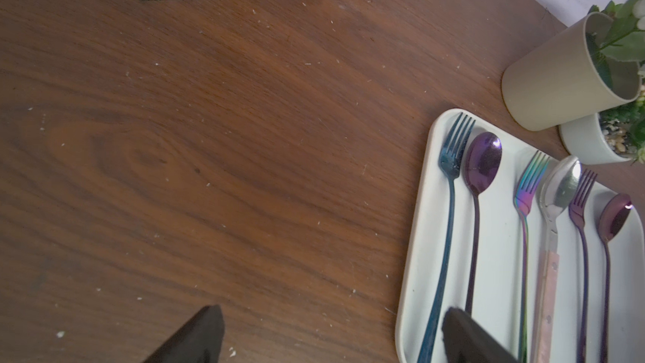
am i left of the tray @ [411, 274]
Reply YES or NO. YES
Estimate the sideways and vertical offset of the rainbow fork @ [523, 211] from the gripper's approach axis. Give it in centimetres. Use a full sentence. It's 20.9 centimeters to the right and 7.9 centimeters down in the gripper's frame.
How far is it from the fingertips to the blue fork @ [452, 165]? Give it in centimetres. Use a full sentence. Measured at the fingertips, my distance to the blue fork @ [452, 165] is 20.2 centimeters.
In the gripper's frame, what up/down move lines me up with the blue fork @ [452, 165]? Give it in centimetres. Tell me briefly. Move 2.7 centimeters down.
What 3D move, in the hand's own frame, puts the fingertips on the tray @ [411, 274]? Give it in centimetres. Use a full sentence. You'd move 6.8 centimeters to the right, 8.6 centimeters down and 8.9 centimeters forward.
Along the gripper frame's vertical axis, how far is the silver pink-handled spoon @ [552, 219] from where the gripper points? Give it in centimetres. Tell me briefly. It's 8.8 centimeters down.
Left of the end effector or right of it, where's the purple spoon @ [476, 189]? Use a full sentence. The lateral correction needed for the purple spoon @ [476, 189] is to the right.
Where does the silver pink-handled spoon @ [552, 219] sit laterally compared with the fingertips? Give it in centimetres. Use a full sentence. For the fingers to line up with the silver pink-handled spoon @ [552, 219], the hand should shift 24.3 centimeters to the right.
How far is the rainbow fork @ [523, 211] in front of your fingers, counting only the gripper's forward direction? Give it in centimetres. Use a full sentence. Along the gripper's pointing direction, the rainbow fork @ [523, 211] lies ahead of the fingertips by 16.0 centimeters.
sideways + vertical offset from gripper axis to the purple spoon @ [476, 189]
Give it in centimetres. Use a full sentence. Move the gripper 14.5 centimeters to the right and 4.7 centimeters down.
